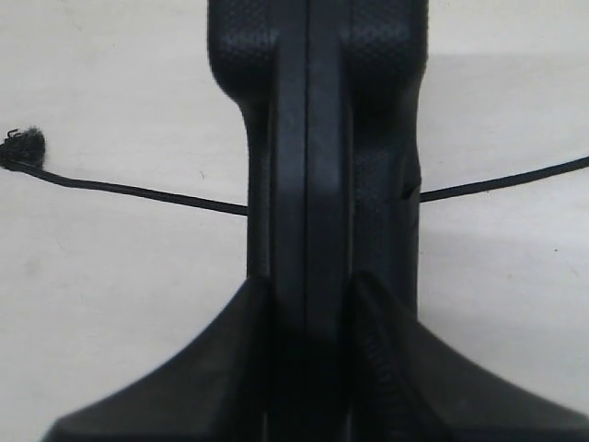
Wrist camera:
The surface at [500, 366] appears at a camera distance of 29 cm.
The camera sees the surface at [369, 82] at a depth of 12 cm.
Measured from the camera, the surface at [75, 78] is 39 cm away.
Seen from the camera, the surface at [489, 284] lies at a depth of 30 cm.
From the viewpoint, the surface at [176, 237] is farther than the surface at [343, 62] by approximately 24 cm.
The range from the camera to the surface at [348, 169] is 11 cm.
